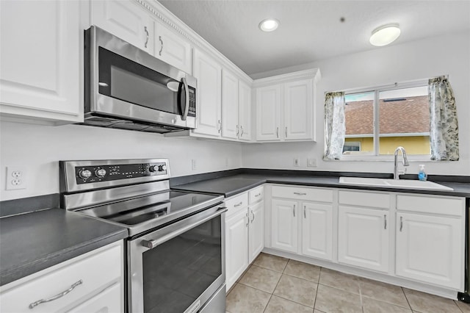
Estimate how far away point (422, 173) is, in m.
2.21
